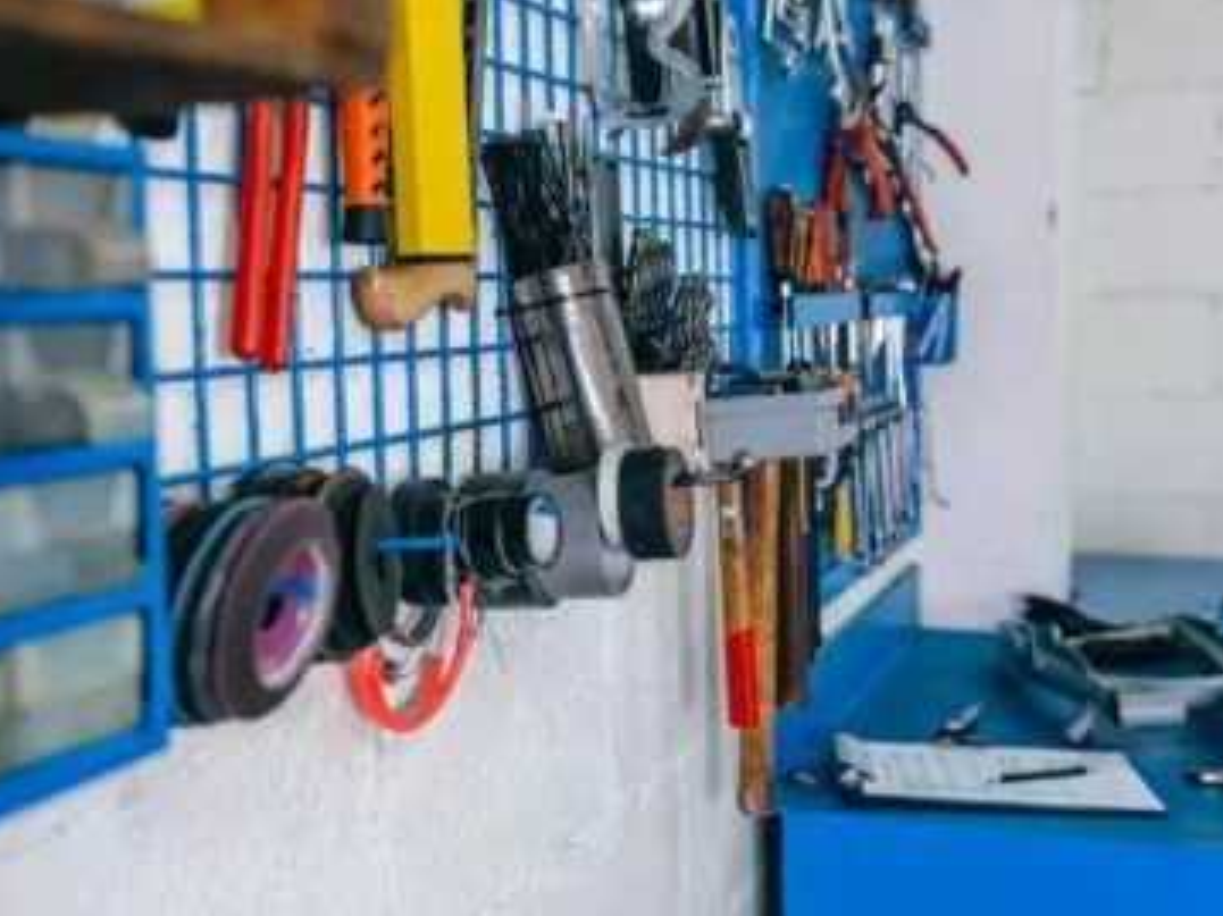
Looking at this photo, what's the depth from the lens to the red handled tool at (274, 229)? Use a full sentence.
The camera sees the red handled tool at (274, 229) at a depth of 4.2 feet.

